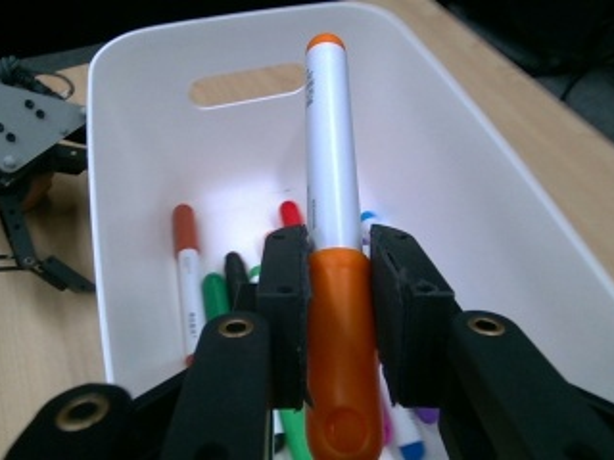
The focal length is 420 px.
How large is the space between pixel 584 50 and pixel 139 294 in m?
1.702

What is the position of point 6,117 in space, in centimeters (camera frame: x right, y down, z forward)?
(-16.0, -6.0, 21.8)

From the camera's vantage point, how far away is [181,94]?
10.63 inches

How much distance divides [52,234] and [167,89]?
0.161 m

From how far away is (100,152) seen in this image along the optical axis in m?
0.194

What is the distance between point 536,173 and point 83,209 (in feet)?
1.323

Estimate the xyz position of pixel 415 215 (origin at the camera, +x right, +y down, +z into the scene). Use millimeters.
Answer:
(75, -10, 291)

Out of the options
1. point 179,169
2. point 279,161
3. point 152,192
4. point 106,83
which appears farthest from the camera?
point 279,161

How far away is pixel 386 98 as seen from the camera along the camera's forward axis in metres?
0.281

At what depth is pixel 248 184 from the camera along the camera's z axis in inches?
13.79

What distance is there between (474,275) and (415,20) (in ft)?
1.334

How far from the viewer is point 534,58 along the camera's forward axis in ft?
5.088

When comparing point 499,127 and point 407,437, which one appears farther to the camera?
point 499,127

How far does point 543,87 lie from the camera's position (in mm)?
1531

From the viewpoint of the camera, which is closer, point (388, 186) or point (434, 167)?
point (434, 167)

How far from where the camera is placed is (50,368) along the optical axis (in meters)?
0.272

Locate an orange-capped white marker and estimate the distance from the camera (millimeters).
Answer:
[330, 163], 106 millimeters

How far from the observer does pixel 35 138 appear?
8.94 inches
